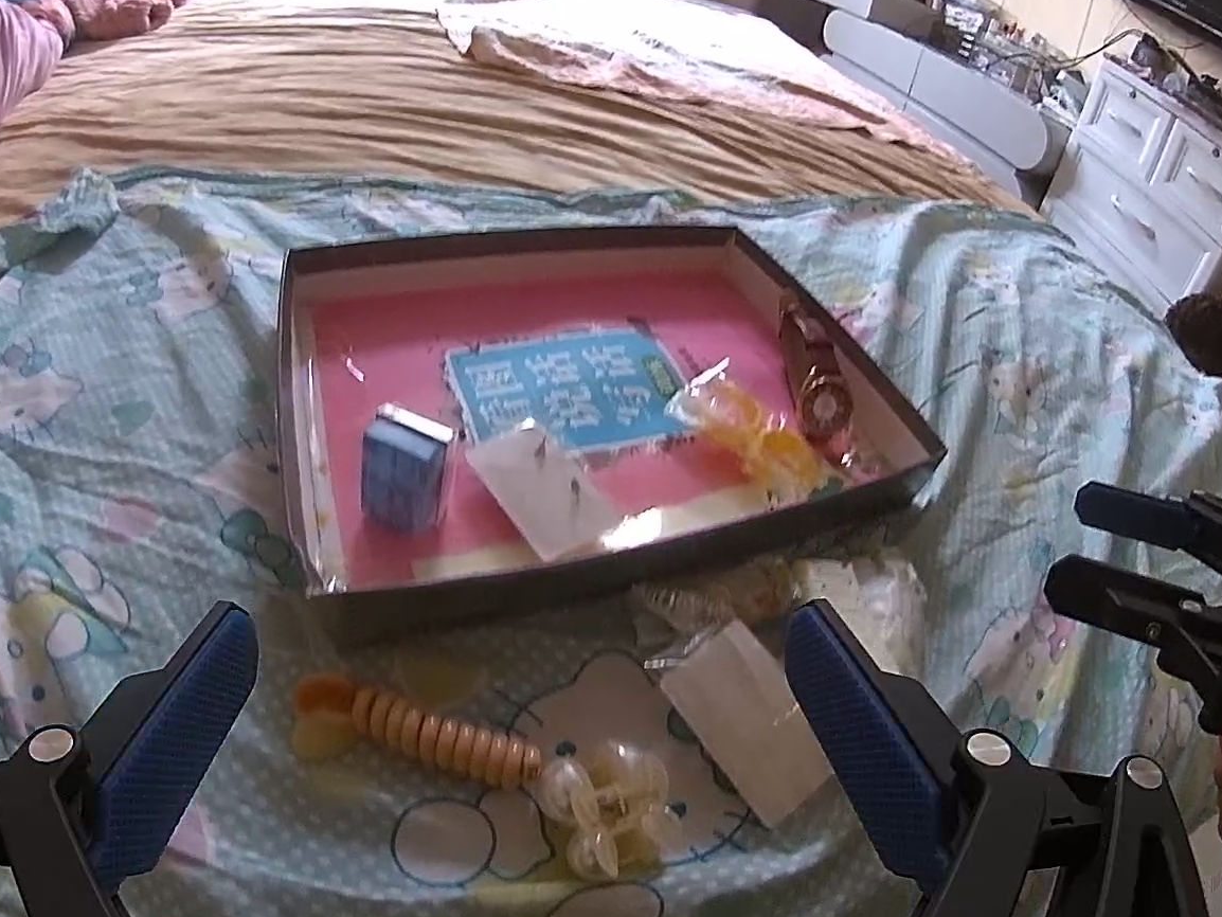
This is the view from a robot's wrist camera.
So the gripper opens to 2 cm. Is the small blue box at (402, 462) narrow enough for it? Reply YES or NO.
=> NO
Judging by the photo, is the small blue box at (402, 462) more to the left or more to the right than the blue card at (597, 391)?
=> left
